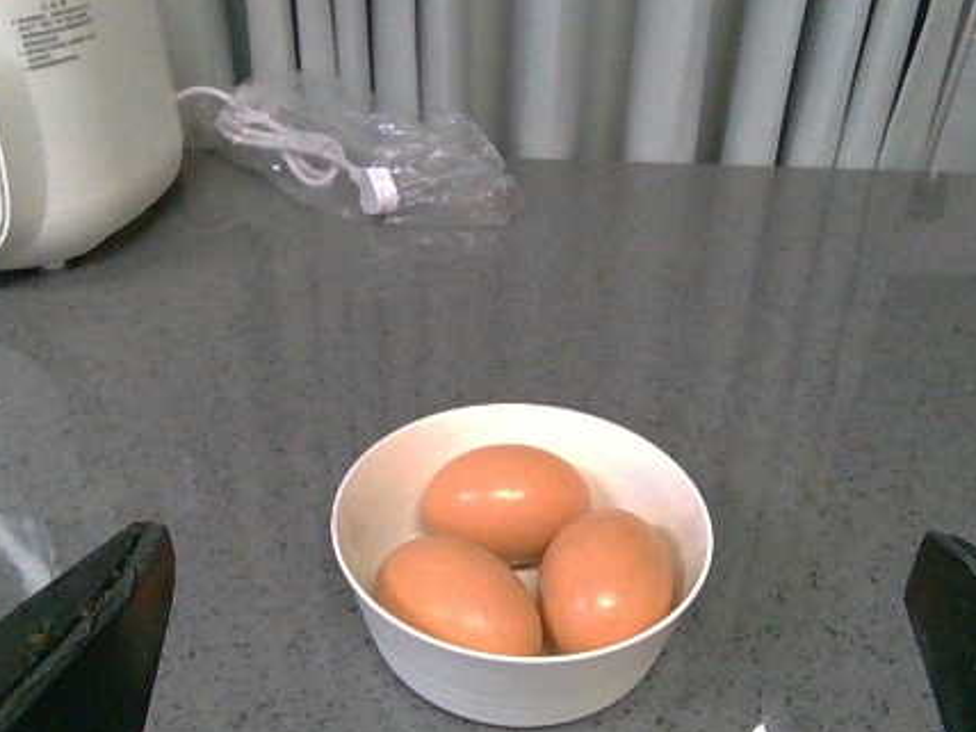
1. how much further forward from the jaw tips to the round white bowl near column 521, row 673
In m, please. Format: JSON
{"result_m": 0.097}
